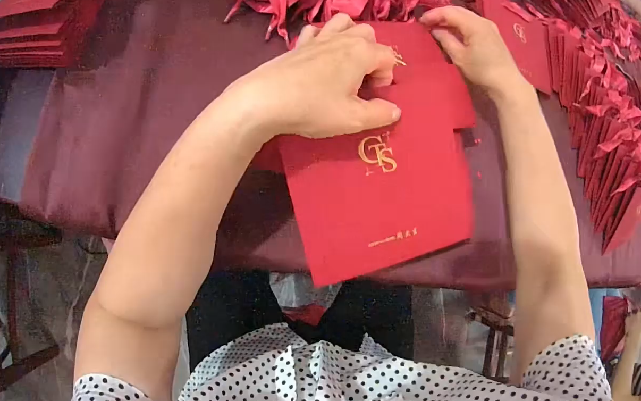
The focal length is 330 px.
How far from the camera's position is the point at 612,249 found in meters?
0.405

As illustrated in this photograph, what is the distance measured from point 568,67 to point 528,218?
34.4cm

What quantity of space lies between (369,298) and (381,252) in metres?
0.865

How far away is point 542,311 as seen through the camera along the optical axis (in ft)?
0.728

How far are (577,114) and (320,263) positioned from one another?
1.513ft

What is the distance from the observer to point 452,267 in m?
0.315

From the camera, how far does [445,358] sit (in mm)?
1138

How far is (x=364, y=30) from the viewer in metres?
0.218

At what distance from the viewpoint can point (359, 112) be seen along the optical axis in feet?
0.651

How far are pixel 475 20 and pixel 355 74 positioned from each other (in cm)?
19.9

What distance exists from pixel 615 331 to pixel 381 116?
0.964 meters

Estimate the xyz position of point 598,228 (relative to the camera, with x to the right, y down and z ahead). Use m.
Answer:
(0.441, 0.048, 0.380)

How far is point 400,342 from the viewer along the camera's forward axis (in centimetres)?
109.3

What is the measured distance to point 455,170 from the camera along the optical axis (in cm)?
27.7

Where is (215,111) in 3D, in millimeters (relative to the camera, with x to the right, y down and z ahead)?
(-61, -49, 173)

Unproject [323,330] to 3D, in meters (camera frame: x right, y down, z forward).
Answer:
(-0.001, 0.438, 1.049)

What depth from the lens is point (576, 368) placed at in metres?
0.162
